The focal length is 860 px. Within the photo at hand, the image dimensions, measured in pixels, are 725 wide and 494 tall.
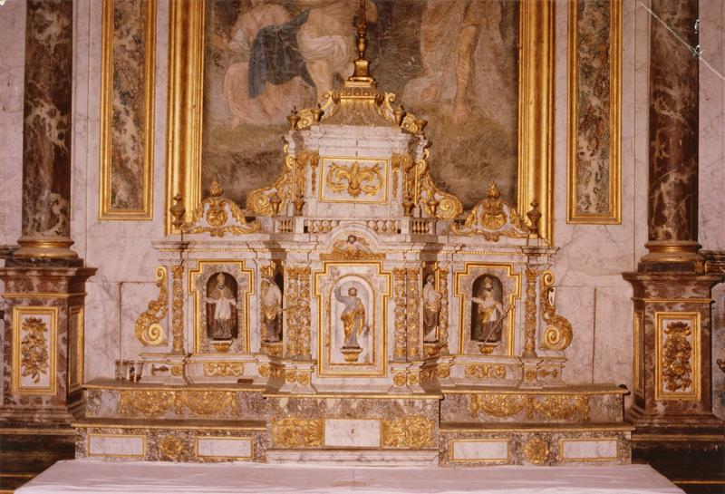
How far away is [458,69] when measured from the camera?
29.1ft

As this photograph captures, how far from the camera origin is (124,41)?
874 centimetres

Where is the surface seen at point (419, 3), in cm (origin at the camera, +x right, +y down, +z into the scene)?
(59, -254, 893)

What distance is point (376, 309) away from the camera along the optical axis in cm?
782

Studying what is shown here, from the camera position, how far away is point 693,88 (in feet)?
27.1

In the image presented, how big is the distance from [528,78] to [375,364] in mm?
3400

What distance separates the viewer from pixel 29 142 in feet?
27.1

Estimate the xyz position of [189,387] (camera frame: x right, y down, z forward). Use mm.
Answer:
(-1606, 1307, 7969)

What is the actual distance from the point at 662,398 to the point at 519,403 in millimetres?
1416

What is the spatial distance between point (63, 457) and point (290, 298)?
8.40 feet

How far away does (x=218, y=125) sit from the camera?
8859 millimetres

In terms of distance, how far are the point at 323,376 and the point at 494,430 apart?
1.60 m

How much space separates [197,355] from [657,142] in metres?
4.94

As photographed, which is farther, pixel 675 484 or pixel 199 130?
pixel 199 130

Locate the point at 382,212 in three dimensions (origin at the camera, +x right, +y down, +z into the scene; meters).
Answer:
(0.19, -0.32, 7.91)

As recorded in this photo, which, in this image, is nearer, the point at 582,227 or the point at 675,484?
the point at 675,484

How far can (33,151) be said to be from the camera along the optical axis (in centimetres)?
823

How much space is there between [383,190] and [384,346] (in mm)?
1435

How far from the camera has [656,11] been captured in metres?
8.34

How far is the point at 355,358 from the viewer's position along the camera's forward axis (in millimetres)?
7797
